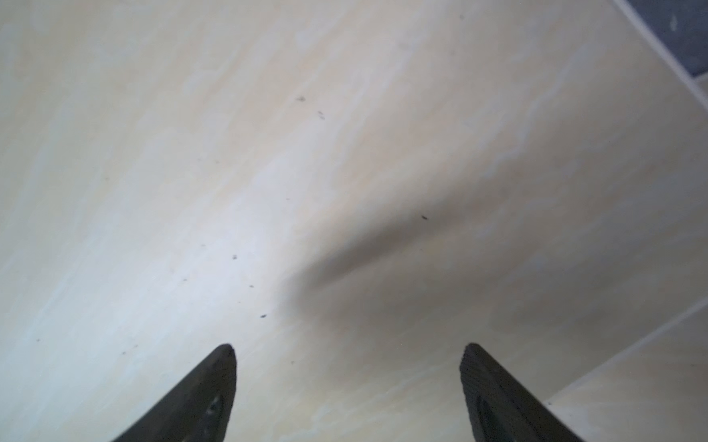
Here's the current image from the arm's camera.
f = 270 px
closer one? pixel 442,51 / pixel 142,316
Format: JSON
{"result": "pixel 442,51"}
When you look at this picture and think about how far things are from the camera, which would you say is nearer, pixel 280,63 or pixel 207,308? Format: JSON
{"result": "pixel 280,63"}
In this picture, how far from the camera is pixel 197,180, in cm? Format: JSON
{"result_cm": 12.1}
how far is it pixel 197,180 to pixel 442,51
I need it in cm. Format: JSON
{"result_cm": 11.6}
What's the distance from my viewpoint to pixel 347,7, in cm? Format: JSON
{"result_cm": 10.2}
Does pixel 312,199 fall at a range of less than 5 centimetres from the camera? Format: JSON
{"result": false}
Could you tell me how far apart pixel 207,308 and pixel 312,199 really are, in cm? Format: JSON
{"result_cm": 7.5}
